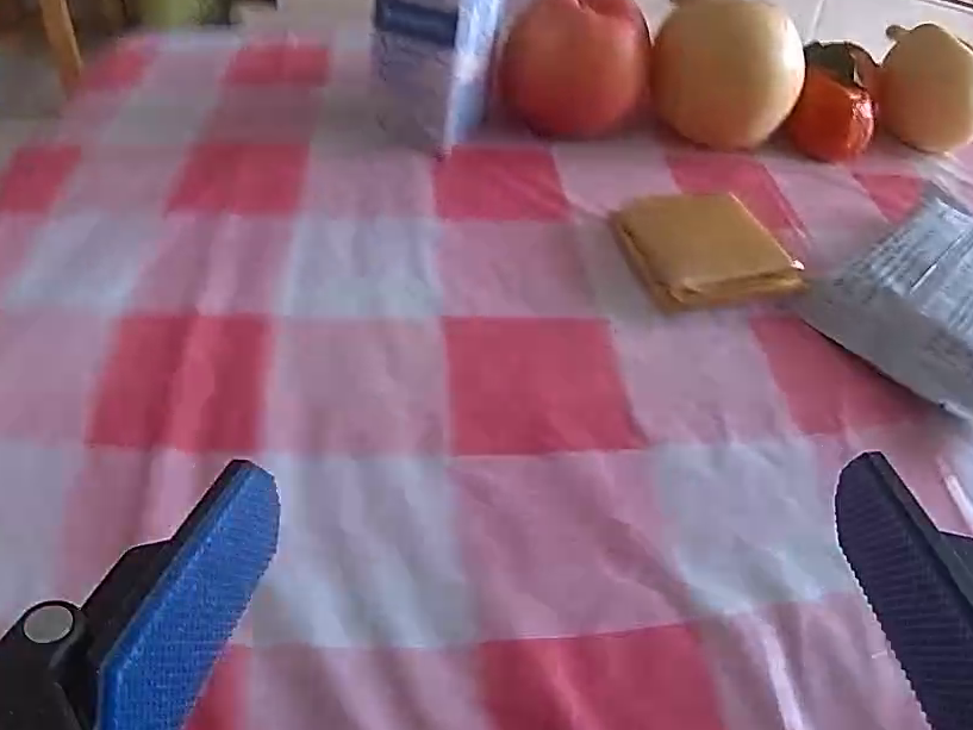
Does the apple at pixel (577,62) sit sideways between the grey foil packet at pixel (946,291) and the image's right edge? no
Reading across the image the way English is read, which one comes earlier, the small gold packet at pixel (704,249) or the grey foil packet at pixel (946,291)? the small gold packet
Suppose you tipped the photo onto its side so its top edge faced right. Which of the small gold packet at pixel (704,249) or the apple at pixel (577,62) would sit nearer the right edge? the apple
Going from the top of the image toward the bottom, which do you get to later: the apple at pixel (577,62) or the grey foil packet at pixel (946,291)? the grey foil packet
